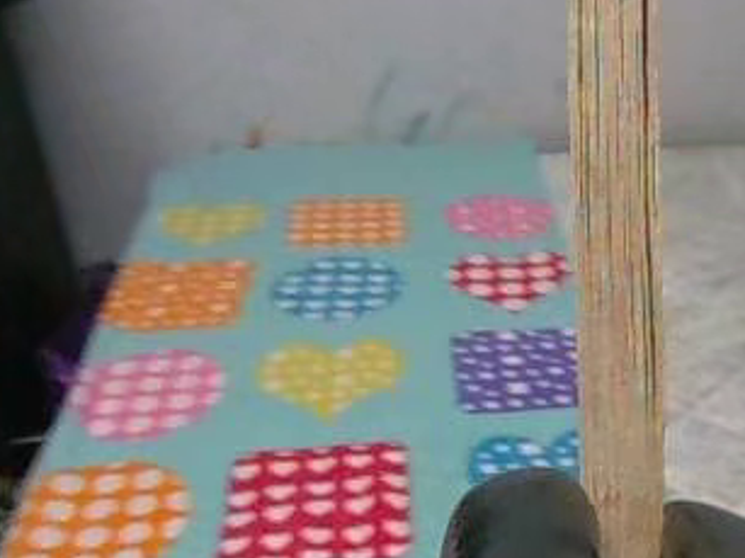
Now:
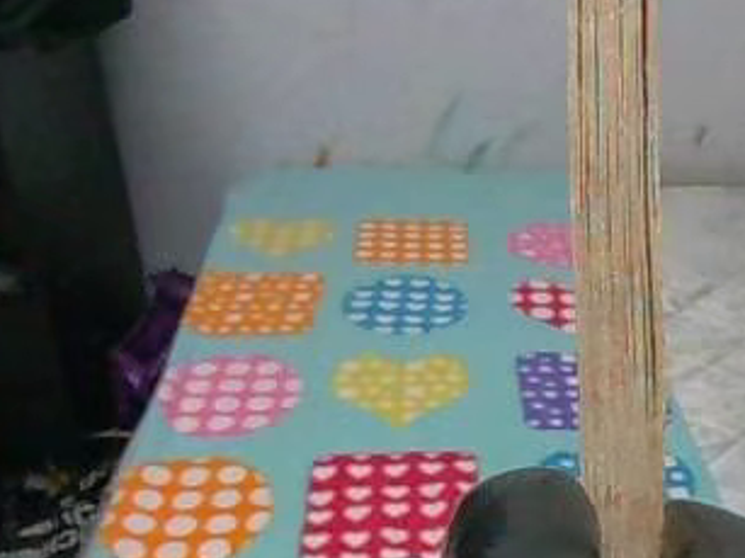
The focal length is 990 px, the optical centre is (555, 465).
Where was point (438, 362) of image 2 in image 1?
[369, 348]
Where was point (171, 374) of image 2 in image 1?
[86, 376]
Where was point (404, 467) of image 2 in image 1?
[330, 461]
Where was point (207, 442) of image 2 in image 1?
[123, 446]
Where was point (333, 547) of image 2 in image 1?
[252, 551]
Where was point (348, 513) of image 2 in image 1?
[269, 514]
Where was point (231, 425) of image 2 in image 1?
[150, 426]
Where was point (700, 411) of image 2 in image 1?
hidden
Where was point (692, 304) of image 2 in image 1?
hidden
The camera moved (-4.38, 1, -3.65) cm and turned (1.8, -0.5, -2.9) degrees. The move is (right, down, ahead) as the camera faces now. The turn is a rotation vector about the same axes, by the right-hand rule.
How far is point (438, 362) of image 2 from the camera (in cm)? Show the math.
Same point in image 1: (369, 348)
Lens distortion: small
Without the rotation = (369, 348) rotated by (-1.8, 0.5, 2.9) degrees = (384, 371)
Parallax in x = 384 - 438 = -54 px
Pixels from centre = 384 - 555 = -171 px
Depth = (focal length · move right - pixels from centre · move ahead) / parallax = (990 · (-4.38) - (-171) · (-3.65)) / (-54) = (-4336.2 - 624.15) / (-54) = -4960.35 / (-54) = 91.9 cm
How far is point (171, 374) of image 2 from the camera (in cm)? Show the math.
Same point in image 1: (86, 376)
Lens distortion: small
Without the rotation = (86, 376) rotated by (-1.8, 0.5, 2.9) degrees = (102, 384)
Parallax in x = 102 - 171 = -69 px
Pixels from centre = 102 - 555 = -453 px
Depth = (focal length · move right - pixels from centre · move ahead) / parallax = (990 · (-4.38) - (-453) · (-3.65)) / (-69) = (-4336.2 - 1653.45) / (-69) = -5989.65 / (-69) = 86.8 cm
